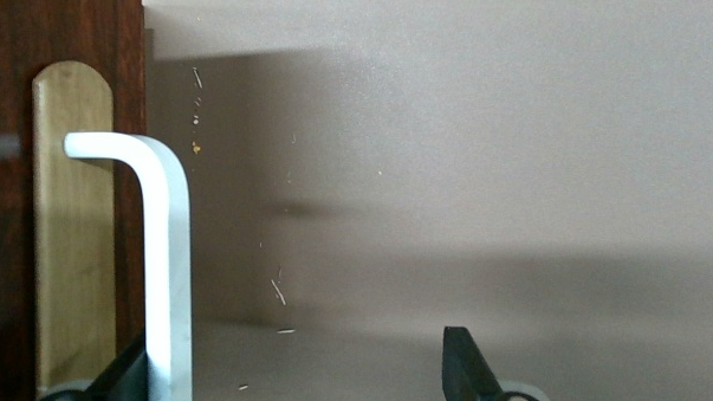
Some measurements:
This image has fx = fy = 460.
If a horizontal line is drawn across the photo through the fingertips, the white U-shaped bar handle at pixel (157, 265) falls above it.
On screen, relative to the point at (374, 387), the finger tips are higher.
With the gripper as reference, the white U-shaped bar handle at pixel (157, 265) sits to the left.
